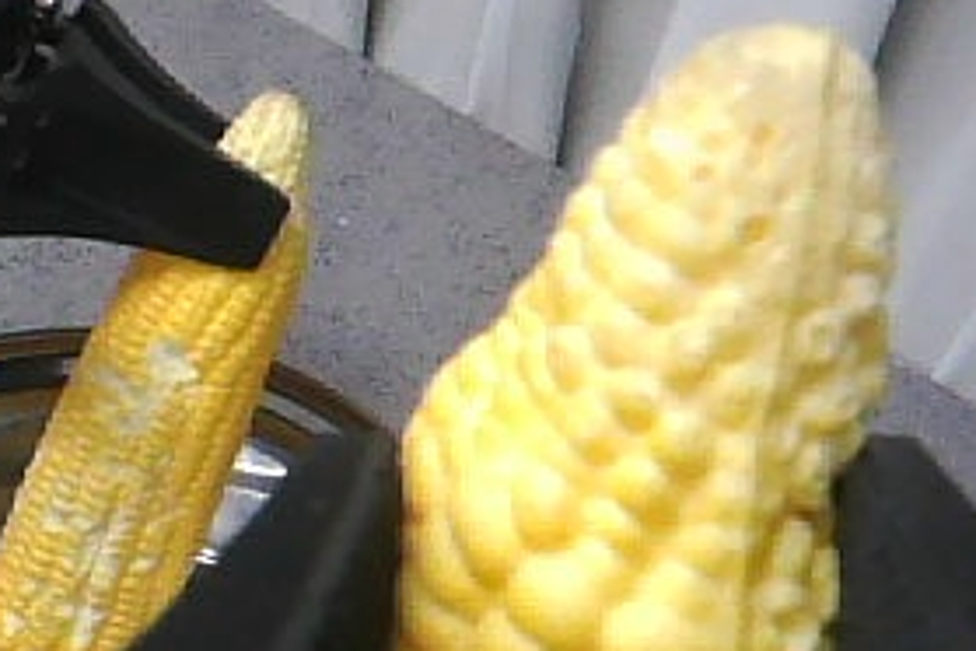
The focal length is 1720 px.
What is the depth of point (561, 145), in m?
0.847
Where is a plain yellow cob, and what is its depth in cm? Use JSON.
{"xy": [145, 432], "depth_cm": 47.7}
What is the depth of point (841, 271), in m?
0.108
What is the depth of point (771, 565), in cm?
10.0
